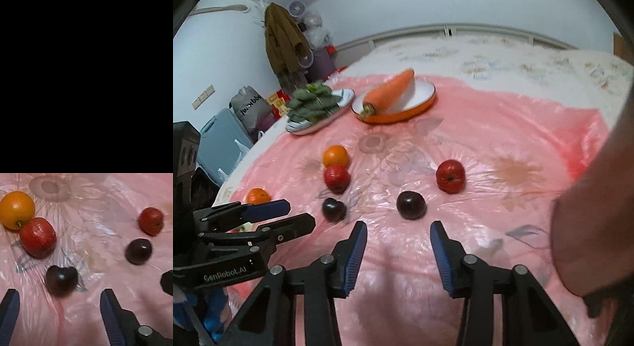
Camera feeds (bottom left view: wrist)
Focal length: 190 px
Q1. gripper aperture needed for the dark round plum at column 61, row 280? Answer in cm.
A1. 2.8 cm

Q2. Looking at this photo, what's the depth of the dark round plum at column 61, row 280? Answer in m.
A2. 0.151 m

